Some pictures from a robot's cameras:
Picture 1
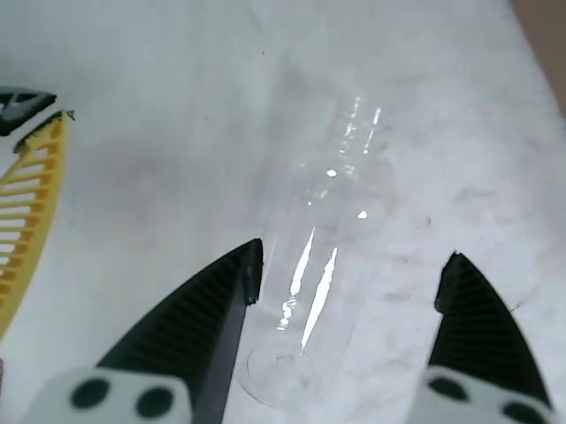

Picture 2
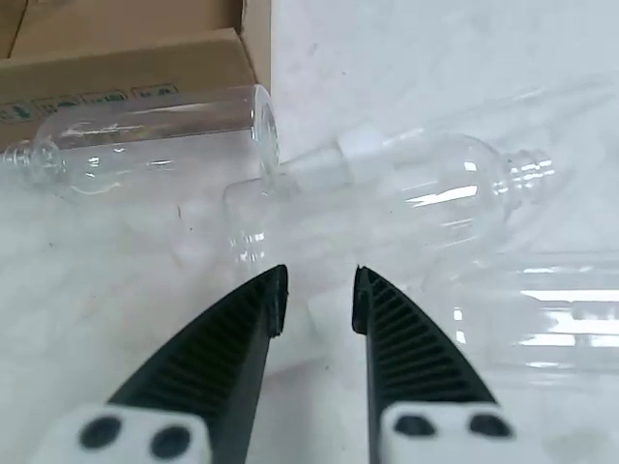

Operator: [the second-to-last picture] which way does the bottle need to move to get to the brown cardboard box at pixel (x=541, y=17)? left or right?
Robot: right
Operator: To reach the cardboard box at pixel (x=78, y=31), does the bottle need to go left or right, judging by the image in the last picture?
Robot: left
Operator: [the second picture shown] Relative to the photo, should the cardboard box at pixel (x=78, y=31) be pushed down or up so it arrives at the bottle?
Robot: down
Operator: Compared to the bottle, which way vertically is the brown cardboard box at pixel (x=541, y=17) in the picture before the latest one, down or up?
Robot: up
